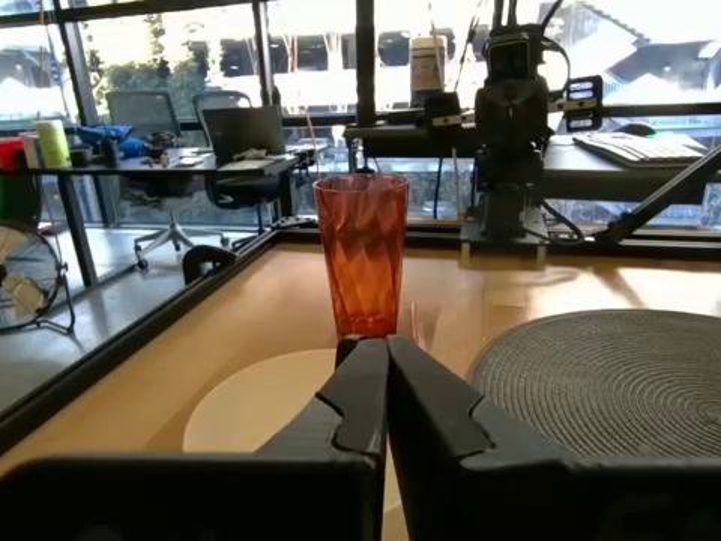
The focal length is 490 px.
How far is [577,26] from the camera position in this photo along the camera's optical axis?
3.12m

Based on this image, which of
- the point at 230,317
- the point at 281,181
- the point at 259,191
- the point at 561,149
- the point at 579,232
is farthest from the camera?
the point at 259,191

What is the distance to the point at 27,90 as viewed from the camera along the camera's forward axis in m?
3.86

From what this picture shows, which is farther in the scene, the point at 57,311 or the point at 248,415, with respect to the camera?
the point at 57,311

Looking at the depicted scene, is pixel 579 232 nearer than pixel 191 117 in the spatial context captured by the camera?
Yes

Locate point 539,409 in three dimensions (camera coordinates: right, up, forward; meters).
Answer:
(0.138, -0.108, 0.380)

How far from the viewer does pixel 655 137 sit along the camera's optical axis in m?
1.23

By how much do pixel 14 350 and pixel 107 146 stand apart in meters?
1.11

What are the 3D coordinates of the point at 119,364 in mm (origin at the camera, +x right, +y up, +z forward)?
(-238, -93, 467)

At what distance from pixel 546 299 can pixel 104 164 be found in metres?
2.44

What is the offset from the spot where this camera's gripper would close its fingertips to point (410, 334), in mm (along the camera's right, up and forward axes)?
(46, -47, 401)

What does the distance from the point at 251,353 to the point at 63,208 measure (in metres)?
2.88

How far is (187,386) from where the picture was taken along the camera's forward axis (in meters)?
0.43

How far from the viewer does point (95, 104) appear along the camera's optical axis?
3792mm

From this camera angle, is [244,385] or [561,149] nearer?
[244,385]

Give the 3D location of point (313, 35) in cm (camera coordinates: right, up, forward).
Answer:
(-32.2, 158.1, 326.0)

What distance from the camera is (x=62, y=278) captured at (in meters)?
2.56

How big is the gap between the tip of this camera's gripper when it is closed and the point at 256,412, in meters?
0.25

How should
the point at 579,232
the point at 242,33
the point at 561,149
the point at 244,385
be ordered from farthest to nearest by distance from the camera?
the point at 242,33
the point at 561,149
the point at 579,232
the point at 244,385

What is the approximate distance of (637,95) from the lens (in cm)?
315.5

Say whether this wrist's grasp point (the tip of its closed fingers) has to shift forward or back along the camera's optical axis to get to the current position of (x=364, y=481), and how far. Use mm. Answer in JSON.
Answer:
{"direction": "back", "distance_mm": 72}

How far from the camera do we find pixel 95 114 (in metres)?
3.82

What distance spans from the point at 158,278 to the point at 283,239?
8.498 feet

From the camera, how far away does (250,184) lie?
2.71m

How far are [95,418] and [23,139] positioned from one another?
2.49 metres

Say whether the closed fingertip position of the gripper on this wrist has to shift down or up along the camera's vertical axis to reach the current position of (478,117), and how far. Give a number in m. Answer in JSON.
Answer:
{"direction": "up", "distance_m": 0.193}

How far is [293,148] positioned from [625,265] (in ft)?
7.08
